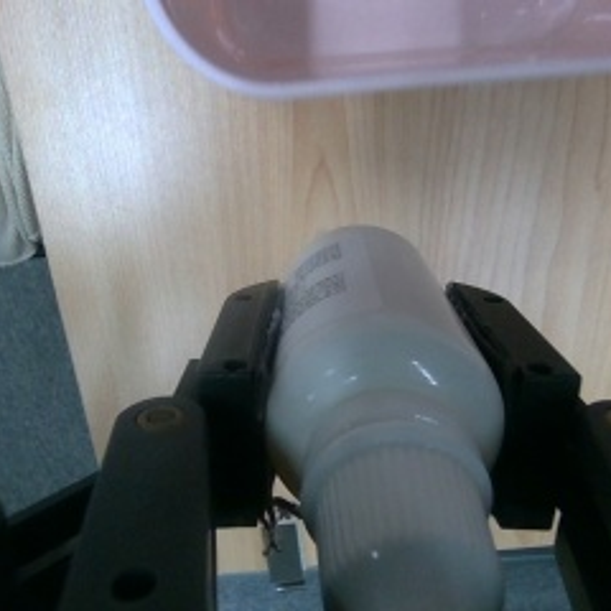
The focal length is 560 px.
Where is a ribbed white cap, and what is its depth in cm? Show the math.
Pixel: (395, 500)
Edge pixels: (309, 526), (487, 526)
Span in the image = 487 - 309 = 178 px
Physical span: about 2.0 cm
Depth = focal length * physical span / span in the image = 560 * 2.0 / 178 = 6.3 cm
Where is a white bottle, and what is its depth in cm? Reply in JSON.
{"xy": [385, 403], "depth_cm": 6.8}
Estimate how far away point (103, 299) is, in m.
0.260
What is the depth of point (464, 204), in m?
0.255
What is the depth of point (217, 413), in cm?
7.6
